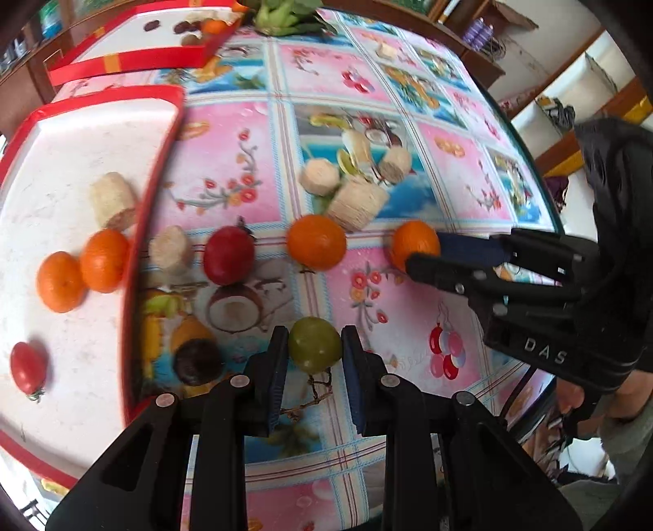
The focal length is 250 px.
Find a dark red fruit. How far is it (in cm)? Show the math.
Position in the image: (229, 246)
Edges: (203, 267), (254, 244)
Size in the image = √((254 - 203)² + (267 - 244)²) = 56 px
True size ≈ 3.0 cm
Depth = focal length · true size / size in the image = 250 · 3.0 / 56 = 13.4 cm
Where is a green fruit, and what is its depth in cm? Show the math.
Position in the image: (314, 342)
Edges: (296, 321), (330, 366)
Size in the image = √((330 - 296)² + (366 - 321)²) = 56 px
True size ≈ 2.7 cm
Depth = focal length · true size / size in the image = 250 · 2.7 / 56 = 12.1 cm
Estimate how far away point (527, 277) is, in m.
0.23
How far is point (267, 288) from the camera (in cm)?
15.0
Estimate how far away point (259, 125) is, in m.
0.18
